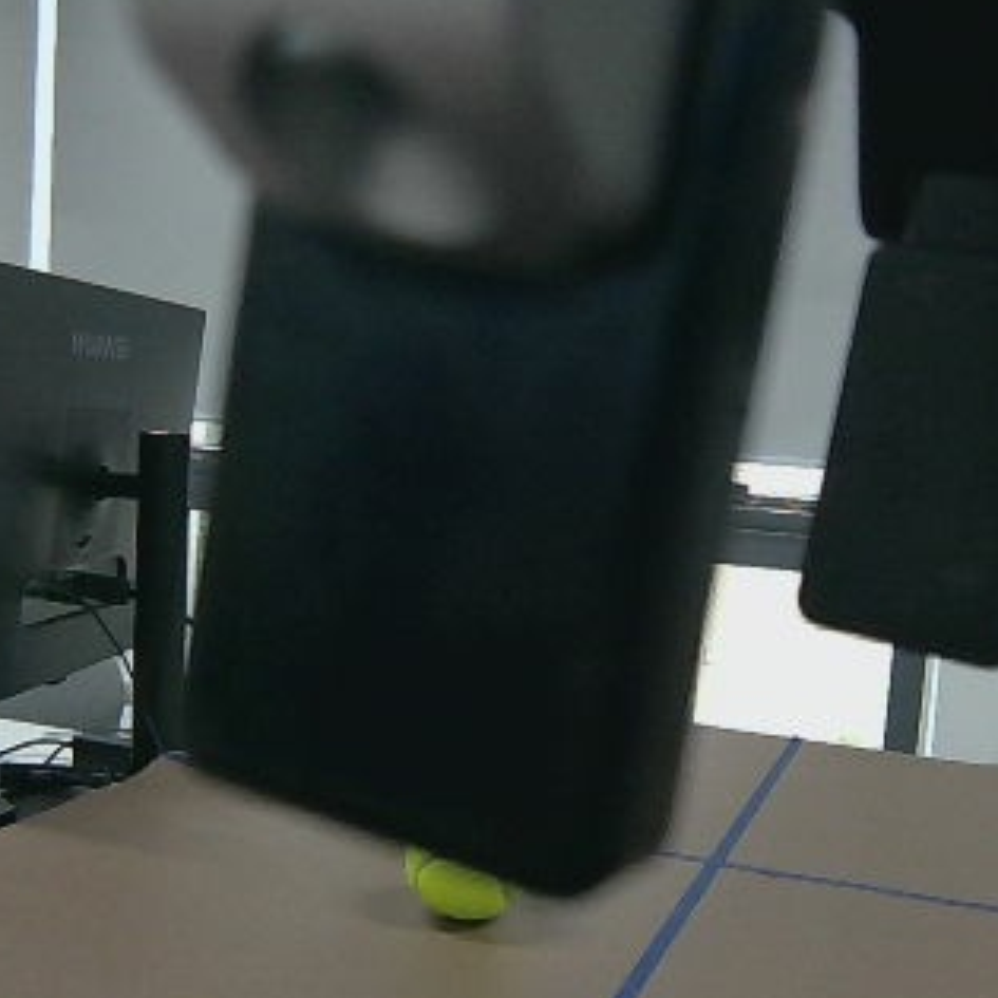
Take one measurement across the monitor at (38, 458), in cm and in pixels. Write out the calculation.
True size: about 30.9 cm
Opposite edges: (13, 691), (59, 278)
Apparent size = sqrt((59 - 13)^2 + (691 - 278)^2) = 416 px
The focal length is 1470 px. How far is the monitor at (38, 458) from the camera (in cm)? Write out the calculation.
Distance = focal length * true size / apparent size = 1470 * 30.9 / 416 = 109.2 cm
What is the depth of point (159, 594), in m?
1.178
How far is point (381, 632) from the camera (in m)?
0.081
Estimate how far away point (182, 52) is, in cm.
6.6
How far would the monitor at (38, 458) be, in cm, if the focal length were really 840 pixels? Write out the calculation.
Distance = focal length * true size / apparent size = 840 * 30.9 / 416 = 62.4 cm
